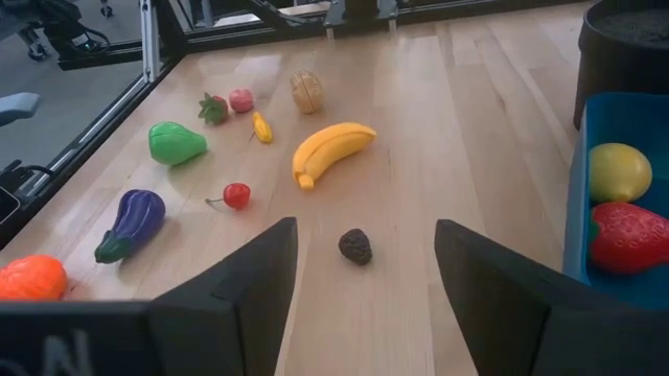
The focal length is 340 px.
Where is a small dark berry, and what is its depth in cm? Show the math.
Pixel: (353, 241)
Endpoints: (344, 234), (370, 260)
Span in the image = √((370 − 344)² + (260 − 234)²) = 37 px
True span ≈ 2.7 cm
Distance = focal length × true span / span in the image = 340 × 2.7 / 37 = 24.8 cm
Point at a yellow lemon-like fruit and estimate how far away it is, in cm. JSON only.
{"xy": [621, 172], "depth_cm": 23.4}
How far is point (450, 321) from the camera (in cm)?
22.3
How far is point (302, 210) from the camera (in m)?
0.316
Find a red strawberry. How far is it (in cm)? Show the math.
Pixel: (630, 243)
Endpoints: (629, 204), (629, 273)
Span in the image = 273 − 204 = 69 px
True span ≈ 4.3 cm
Distance = focal length × true span / span in the image = 340 × 4.3 / 69 = 21.2 cm
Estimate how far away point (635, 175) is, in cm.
23.2
